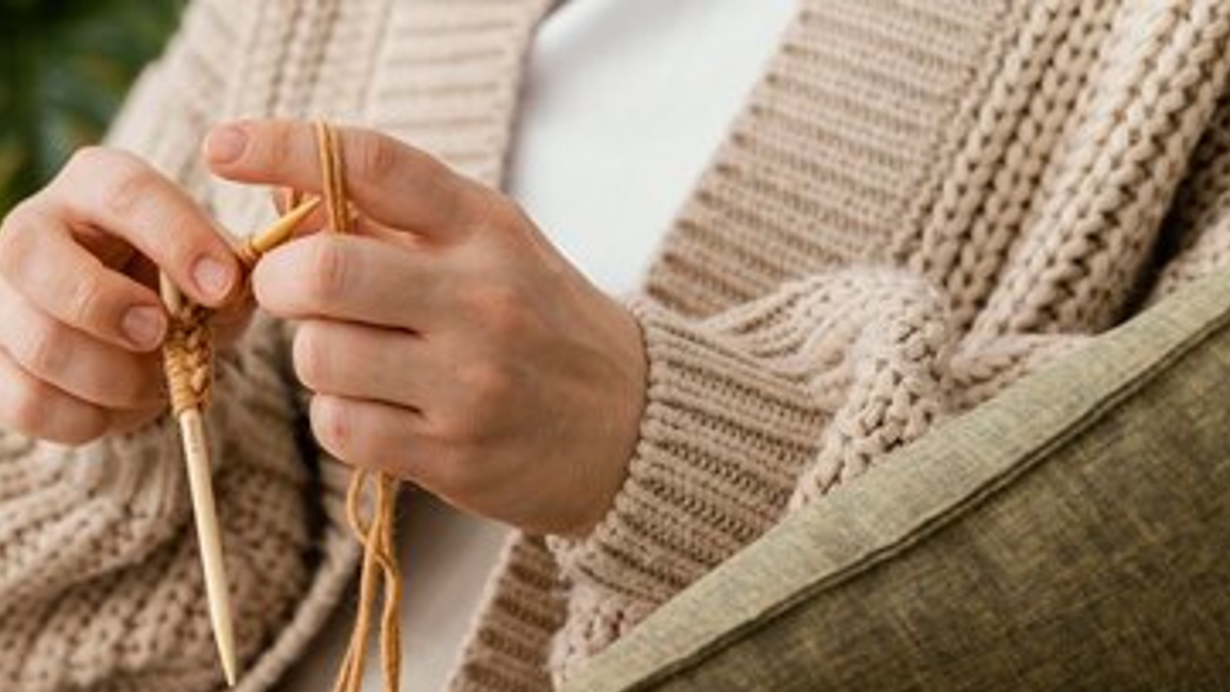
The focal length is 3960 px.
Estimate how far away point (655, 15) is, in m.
1.57
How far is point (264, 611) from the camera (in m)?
1.52
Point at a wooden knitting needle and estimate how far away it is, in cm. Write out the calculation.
Pixel: (202, 448)
Edges: (226, 683), (247, 240)
Apparent size = √((247 - 226)² + (683 - 240)²) = 443 px
Physical size ≈ 14.6 cm
Depth = focal length × physical size / apparent size = 3960 × 14.6 / 443 = 130.5 cm
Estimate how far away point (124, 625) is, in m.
1.51
